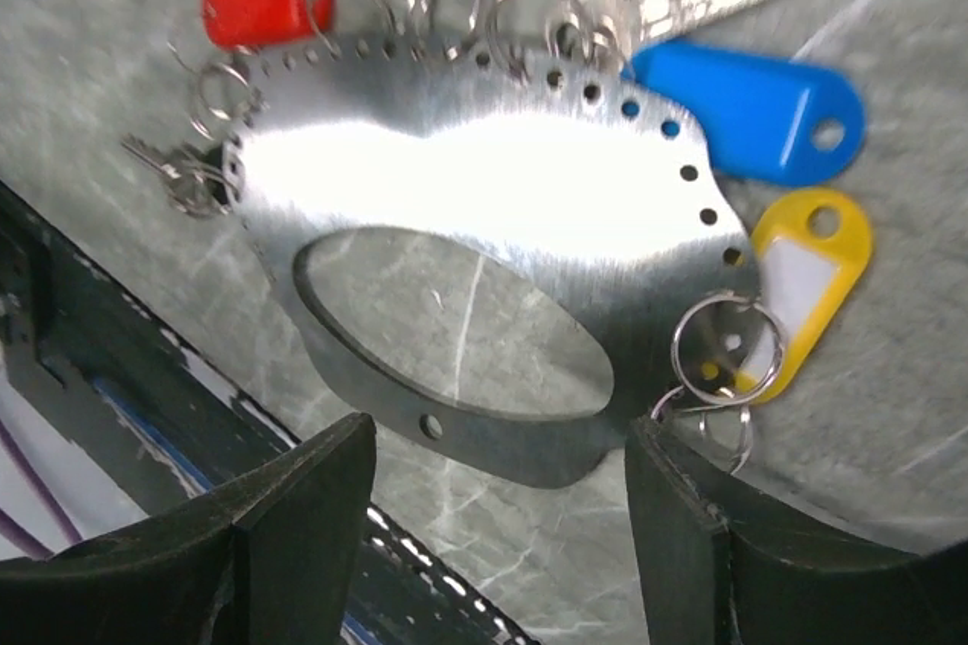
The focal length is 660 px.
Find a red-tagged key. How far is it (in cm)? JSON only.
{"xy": [250, 14], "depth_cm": 18.4}
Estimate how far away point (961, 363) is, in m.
0.126
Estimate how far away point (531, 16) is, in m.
0.149
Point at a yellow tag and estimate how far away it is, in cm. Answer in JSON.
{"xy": [811, 238], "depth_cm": 13.1}
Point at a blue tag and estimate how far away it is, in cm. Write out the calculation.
Location: (776, 109)
Edge pixels: (671, 99), (862, 138)
Size in the image = sqrt((862 - 671)^2 + (138 - 99)^2) = 195 px
True size ≈ 3.7 cm
Depth = focal length * true size / size in the image = 660 * 3.7 / 195 = 12.5 cm
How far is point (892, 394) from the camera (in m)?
0.134
